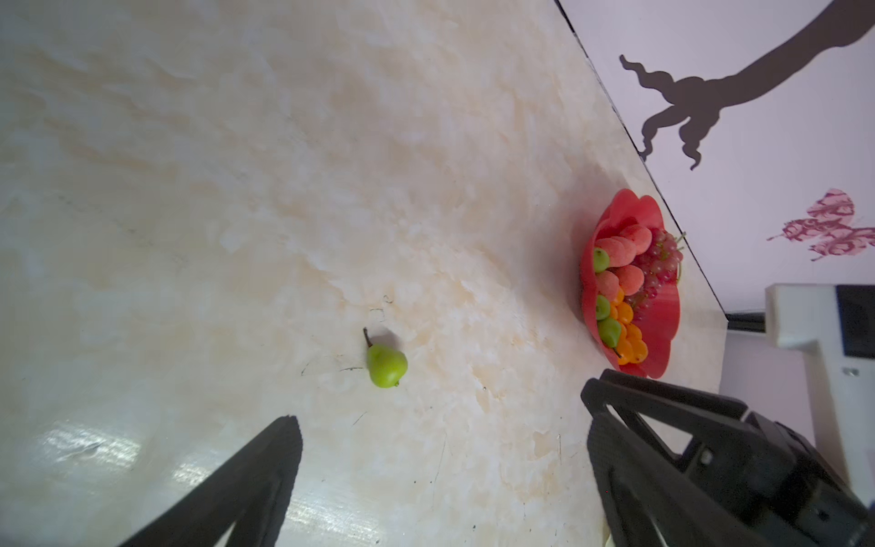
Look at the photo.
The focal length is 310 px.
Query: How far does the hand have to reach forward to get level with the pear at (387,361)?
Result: Around 120 millimetres
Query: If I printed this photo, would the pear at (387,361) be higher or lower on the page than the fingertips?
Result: Higher
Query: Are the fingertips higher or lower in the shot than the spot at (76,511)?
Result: Higher
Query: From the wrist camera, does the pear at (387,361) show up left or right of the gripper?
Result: Left
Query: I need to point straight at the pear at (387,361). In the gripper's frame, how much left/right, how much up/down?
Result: Left by 40 millimetres, down by 85 millimetres
